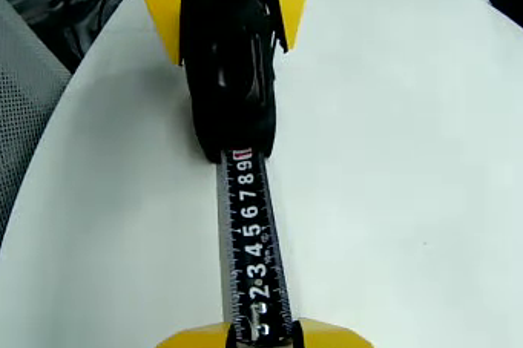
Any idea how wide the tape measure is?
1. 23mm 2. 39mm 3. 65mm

1. 23mm

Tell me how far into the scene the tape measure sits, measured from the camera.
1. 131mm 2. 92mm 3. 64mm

1. 131mm

